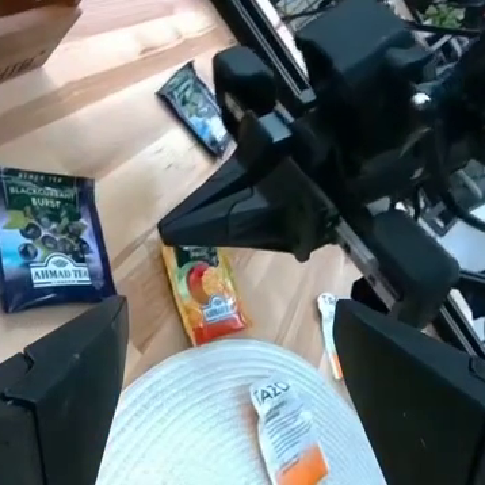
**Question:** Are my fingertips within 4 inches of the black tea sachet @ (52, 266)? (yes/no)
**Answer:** No.

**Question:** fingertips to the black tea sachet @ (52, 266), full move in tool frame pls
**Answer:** Left: 3.3 inches / down: 1.1 inches / forward: 4.0 inches.

